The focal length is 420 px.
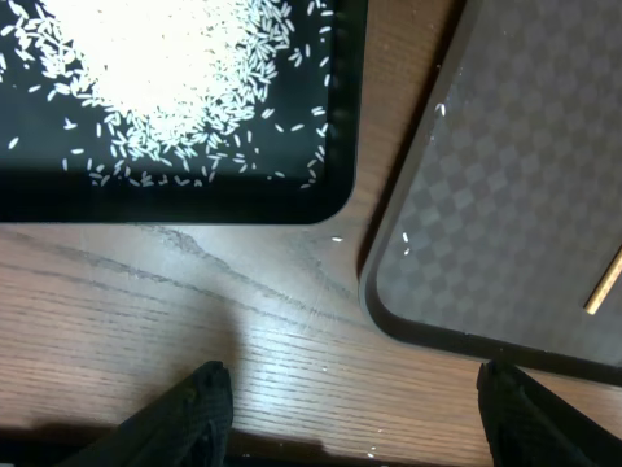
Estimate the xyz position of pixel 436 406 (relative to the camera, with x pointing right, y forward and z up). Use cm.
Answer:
(9.9, 32.2, -13.6)

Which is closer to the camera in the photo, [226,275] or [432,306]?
[226,275]

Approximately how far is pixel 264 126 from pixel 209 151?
0.033 metres

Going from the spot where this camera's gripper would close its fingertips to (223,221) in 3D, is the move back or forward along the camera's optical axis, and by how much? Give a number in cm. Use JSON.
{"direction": "forward", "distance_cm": 12.9}

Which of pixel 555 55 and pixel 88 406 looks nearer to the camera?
pixel 555 55

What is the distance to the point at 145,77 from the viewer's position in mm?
223

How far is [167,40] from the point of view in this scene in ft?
0.716

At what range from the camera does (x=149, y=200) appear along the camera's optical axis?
238mm

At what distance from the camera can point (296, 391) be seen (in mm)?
301

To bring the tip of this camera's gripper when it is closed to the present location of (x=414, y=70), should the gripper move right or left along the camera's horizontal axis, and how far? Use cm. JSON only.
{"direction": "right", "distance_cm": 5.1}

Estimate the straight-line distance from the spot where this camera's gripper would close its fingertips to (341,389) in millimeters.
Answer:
226

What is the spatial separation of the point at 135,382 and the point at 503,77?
0.300 m

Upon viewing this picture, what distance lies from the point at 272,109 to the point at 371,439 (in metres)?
0.255

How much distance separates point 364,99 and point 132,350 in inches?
8.31

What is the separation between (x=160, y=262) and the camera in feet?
0.850

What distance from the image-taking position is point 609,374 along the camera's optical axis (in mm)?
324

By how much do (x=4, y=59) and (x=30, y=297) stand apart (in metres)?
0.129

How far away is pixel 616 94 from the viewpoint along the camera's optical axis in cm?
25.1

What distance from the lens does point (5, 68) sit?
0.216 m

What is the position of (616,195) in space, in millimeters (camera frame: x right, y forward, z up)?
(215, 275, 27)

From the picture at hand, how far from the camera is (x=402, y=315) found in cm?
28.8

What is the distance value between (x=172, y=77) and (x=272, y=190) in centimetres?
7.8

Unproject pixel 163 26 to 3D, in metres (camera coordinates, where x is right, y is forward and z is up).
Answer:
(-0.072, 0.216, 0.103)

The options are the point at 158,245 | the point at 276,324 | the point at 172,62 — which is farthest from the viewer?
the point at 276,324

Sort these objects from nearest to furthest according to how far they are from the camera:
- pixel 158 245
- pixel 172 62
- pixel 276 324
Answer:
pixel 172 62 < pixel 158 245 < pixel 276 324

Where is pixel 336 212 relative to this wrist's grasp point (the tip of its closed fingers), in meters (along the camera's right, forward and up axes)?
(0.005, 0.123, 0.045)

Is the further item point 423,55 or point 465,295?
point 465,295
